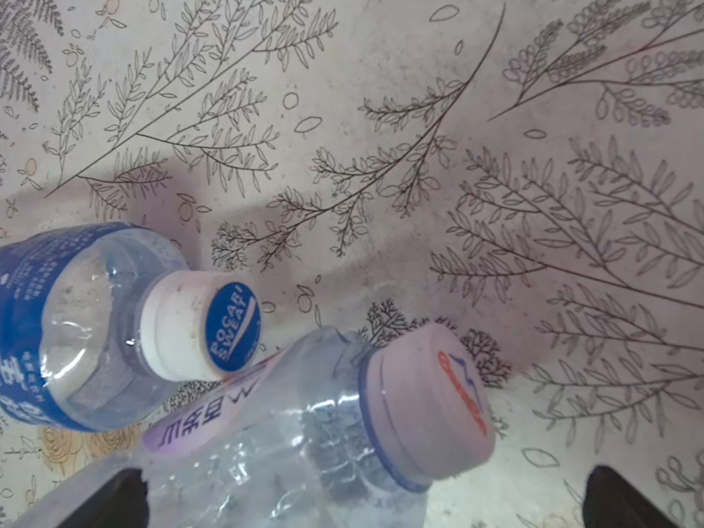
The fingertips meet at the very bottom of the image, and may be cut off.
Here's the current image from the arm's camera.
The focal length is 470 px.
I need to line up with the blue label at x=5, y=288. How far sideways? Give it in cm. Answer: left 10.8
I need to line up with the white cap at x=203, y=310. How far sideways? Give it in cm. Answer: left 4.6
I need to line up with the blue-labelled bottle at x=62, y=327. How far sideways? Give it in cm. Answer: left 8.7
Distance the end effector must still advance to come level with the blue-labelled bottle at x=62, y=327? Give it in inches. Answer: 1.8
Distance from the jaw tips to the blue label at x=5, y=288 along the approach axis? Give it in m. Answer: 0.055
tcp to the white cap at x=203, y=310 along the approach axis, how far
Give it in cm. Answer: 4.6
